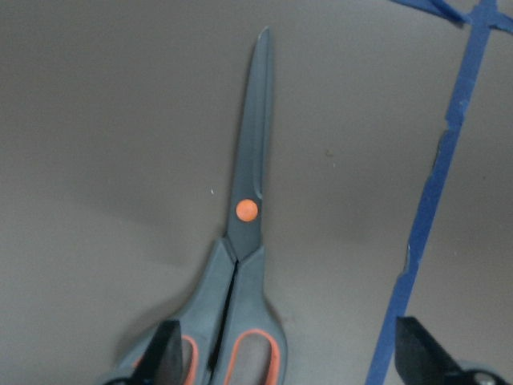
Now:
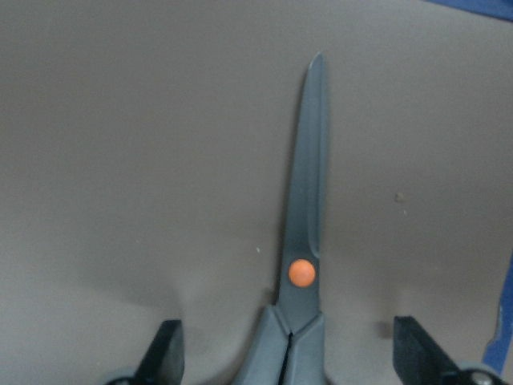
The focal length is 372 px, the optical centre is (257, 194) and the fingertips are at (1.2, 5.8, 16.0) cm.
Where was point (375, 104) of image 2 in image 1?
[312, 74]
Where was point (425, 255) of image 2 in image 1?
[350, 200]
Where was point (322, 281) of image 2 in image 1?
[264, 217]
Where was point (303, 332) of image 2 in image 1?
[246, 259]
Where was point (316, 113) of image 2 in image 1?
[262, 77]
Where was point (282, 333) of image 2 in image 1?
[230, 260]
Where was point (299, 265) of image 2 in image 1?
[244, 204]
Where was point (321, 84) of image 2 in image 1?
[267, 53]
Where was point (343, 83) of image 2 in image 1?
[286, 53]
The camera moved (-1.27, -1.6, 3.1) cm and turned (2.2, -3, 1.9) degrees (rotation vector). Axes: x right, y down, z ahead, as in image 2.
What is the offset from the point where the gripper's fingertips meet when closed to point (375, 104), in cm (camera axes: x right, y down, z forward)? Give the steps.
In image 1: (312, 74)
Lens distortion: small
Corrected for the turn = (312, 74) rotated by (-2.2, 3, -1.9) degrees = (328, 87)
Disparity in x = 328 - 375 = -47 px
Pixels from centre = 328 - 257 = 71 px
Depth = (focal length × move right - pixels from centre × move ahead) / disparity = (372 × (-1.27) - 71 × 3.1) / (-47) = (-472.44 - 220.1) / (-47) = -692.54 / (-47) = 14.7 cm
Right of the camera = (x - centre x) × depth / focal length = (375 - 257) × 14.7 / 372 = 4.7 cm
Down from the camera = (y - centre y) × depth / focal length = (104 - 194) × 14.7 / 372 = -3.6 cm
Offset = (right, down, depth) - fingertips = (4.7, -3.6, 14.7) - (1.2, 5.8, 16.0) = (3.5, -9.4, -1.3) cm
Between the fingers? no
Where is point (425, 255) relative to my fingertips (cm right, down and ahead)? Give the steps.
In image 1: (350, 200)
Lens distortion: small
Corrected for the turn = (350, 200) rotated by (-2.2, 3, -1.9) degrees = (372, 211)
Disparity in x = 372 - 425 = -53 px
Pixels from centre = 372 - 257 = 115 px
Depth = (focal length × move right - pixels from centre × move ahead) / disparity = (372 × (-1.27) - 115 × 3.1) / (-53) = (-472.44 - 356.5) / (-53) = -828.94 / (-53) = 15.6 cm
Right of the camera = (x - centre x) × depth / focal length = (425 - 257) × 15.6 / 372 = 7.0 cm
Down from the camera = (y - centre y) × depth / focal length = (255 - 194) × 15.6 / 372 = 2.6 cm
Offset = (right, down, depth) - fingertips = (7.0, 2.6, 15.6) - (1.2, 5.8, 16.0) = (5.8, -3.2, -0.4) cm
Between the fingers? no
